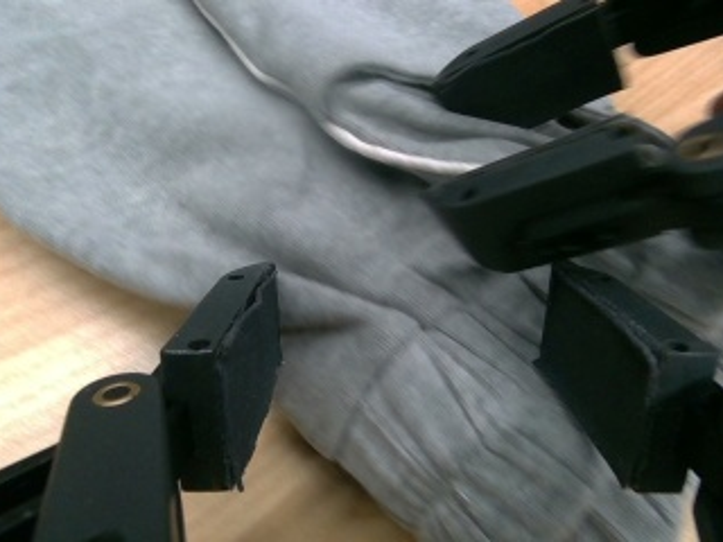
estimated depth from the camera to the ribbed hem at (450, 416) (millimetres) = 87
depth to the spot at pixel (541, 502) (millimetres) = 83
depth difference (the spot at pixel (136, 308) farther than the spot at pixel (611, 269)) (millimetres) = 21
